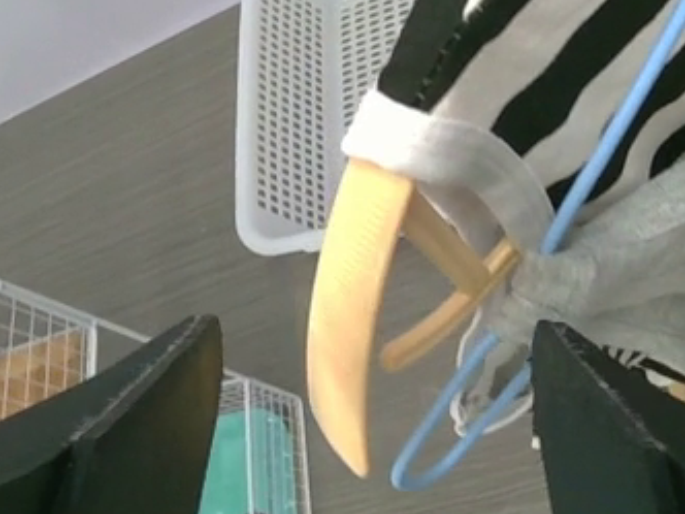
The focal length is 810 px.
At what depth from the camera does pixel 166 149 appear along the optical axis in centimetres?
87.7

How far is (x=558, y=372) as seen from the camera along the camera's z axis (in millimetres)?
130

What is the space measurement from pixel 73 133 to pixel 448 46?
891 millimetres

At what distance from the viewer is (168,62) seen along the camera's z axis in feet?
3.037

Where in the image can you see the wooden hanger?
(353, 283)

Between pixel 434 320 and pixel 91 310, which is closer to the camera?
pixel 434 320

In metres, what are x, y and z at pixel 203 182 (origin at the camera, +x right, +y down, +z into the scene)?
(-0.141, -0.076, 0.832)

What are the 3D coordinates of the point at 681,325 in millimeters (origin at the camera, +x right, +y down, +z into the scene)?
(131, 26, 304)

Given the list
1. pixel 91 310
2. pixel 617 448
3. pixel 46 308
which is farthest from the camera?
pixel 91 310

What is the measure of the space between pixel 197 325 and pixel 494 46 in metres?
0.073

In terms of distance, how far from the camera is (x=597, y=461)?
4.14 inches

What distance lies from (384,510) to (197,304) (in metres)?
0.279

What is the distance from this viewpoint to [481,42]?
0.145 meters

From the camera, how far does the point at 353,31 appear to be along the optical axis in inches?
31.39

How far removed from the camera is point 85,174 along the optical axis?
92.7cm

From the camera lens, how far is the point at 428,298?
660 millimetres

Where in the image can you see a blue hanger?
(663, 48)

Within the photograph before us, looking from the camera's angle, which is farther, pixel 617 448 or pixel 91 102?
pixel 91 102

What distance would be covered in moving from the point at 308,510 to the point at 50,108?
616 millimetres
